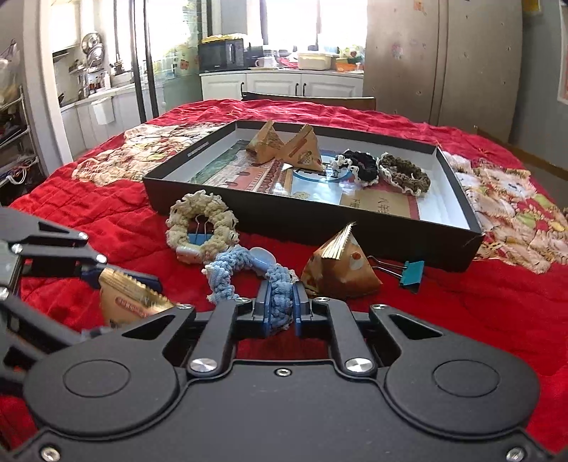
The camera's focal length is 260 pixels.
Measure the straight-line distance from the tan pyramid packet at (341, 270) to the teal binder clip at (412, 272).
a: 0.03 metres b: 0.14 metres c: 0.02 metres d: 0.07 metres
d: 0.07 metres
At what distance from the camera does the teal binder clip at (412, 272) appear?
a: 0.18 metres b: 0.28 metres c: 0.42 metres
a: 0.18 metres
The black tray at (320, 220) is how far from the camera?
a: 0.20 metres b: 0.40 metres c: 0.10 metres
a: 0.20 metres
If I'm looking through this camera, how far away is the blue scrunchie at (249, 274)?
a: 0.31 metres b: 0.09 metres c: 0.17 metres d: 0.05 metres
c: 0.17 metres
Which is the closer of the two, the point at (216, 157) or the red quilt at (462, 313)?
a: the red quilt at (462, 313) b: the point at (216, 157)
a: the red quilt at (462, 313)
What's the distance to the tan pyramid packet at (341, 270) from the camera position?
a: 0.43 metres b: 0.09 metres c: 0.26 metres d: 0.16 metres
d: 0.16 metres
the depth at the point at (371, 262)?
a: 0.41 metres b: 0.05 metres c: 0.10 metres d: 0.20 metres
d: 0.20 metres
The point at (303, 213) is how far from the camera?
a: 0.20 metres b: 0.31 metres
a: 0.20 metres
